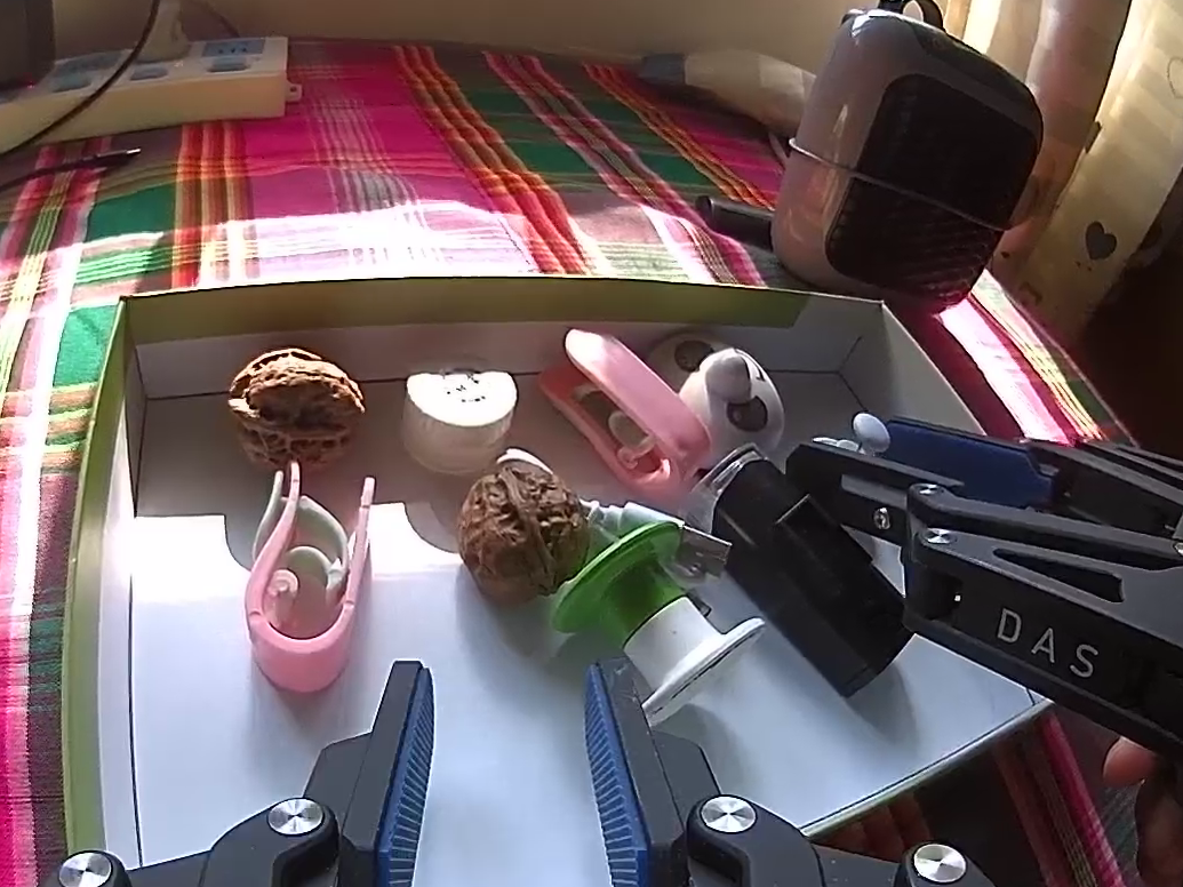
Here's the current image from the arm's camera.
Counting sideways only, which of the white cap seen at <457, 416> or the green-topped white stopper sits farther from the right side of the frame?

the white cap

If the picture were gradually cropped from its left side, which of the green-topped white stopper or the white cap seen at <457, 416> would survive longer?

the green-topped white stopper

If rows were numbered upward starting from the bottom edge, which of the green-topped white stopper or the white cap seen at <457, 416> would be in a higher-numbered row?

the white cap

